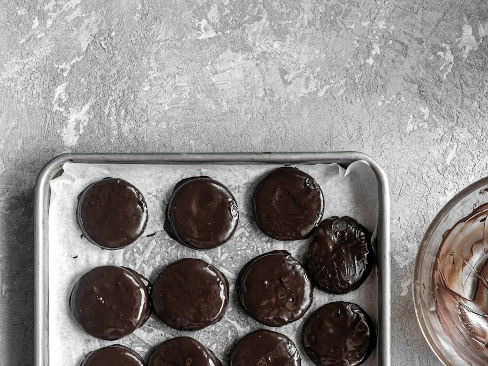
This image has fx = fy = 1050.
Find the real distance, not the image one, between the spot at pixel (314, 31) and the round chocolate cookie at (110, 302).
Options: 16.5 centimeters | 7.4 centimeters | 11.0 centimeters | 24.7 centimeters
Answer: 24.7 centimeters
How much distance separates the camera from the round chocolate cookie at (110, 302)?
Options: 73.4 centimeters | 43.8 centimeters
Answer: 73.4 centimeters
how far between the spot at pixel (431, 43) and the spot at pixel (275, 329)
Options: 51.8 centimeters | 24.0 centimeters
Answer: 24.0 centimeters
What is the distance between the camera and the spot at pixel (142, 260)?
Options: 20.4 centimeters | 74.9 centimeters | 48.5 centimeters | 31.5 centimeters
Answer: 74.9 centimeters
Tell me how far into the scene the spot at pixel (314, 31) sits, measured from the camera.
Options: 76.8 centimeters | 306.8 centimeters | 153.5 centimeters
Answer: 76.8 centimeters
